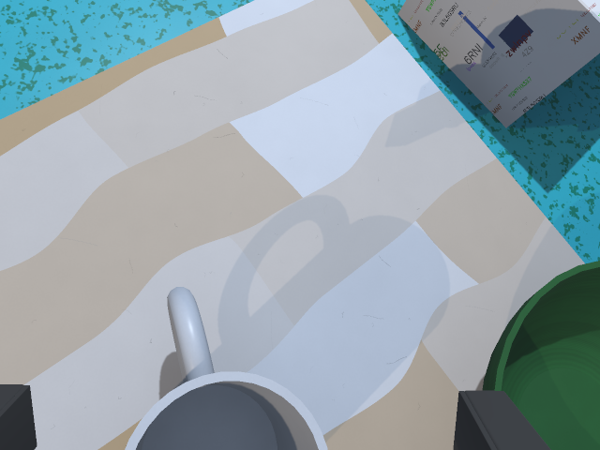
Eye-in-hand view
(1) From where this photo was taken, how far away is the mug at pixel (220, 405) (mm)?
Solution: Close to 238 mm.
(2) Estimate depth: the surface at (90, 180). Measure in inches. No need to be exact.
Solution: Close to 10 in.
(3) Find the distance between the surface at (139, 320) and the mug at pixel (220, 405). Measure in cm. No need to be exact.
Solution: 6 cm or so.
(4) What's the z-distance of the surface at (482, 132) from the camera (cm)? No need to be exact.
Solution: About 33 cm.
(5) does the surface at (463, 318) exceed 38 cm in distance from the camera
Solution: No.
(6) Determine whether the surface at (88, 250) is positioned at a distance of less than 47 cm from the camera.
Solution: Yes.
